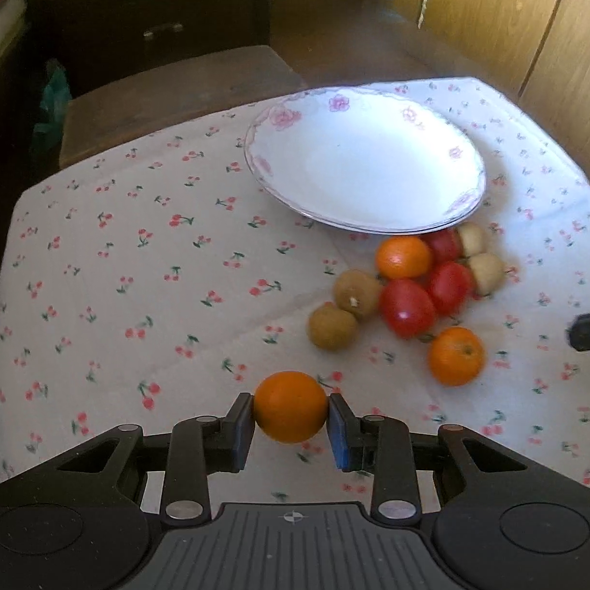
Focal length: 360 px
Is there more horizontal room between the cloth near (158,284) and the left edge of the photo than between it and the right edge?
No.

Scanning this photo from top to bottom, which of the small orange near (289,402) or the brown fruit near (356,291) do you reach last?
The small orange.

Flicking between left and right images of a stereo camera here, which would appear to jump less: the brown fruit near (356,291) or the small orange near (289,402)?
The brown fruit.

